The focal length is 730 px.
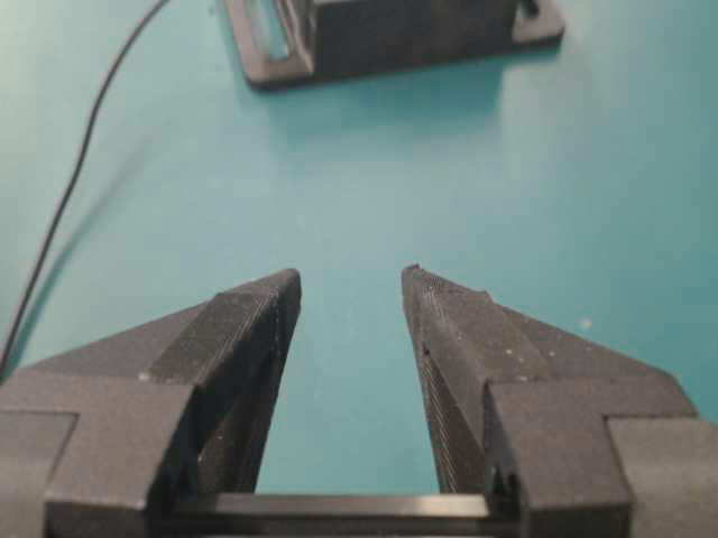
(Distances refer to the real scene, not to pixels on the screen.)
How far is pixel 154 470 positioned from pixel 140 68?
1.010ft

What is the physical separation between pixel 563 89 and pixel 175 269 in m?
0.206

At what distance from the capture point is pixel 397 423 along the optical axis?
25.1 cm

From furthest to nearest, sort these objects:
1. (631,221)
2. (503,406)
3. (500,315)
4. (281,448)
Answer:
1. (631,221)
2. (281,448)
3. (500,315)
4. (503,406)

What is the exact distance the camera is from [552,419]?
0.079 metres

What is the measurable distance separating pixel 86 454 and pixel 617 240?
0.889 feet

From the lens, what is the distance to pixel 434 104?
340 mm

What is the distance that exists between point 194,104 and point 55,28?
87 mm

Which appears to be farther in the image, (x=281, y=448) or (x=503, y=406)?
(x=281, y=448)

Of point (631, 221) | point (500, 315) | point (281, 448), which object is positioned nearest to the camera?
point (500, 315)

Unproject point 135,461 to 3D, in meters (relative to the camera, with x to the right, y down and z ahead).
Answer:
(-0.022, 0.018, 0.072)

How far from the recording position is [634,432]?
0.077m

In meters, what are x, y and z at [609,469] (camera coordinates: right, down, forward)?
(0.025, 0.019, 0.072)

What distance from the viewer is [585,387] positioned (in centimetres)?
8.5

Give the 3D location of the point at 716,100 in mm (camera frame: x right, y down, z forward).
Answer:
(177, -88, 356)

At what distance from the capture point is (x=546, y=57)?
36.3 centimetres

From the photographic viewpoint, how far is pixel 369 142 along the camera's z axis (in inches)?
12.81

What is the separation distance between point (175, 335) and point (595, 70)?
0.319 m

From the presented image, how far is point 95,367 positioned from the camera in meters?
0.089

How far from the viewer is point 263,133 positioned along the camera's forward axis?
32.4 cm

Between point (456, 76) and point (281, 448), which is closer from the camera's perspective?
point (281, 448)

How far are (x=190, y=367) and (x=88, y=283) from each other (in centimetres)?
20.6

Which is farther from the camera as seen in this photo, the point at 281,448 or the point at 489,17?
the point at 489,17
